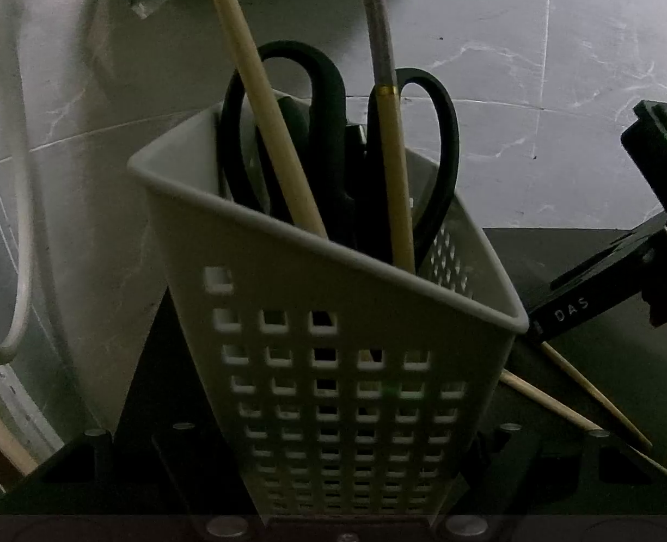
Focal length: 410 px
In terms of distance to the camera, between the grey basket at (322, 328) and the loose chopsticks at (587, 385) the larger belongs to the loose chopsticks.
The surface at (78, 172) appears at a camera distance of 14.1 inches.
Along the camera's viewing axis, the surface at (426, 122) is 14.9 inches out.
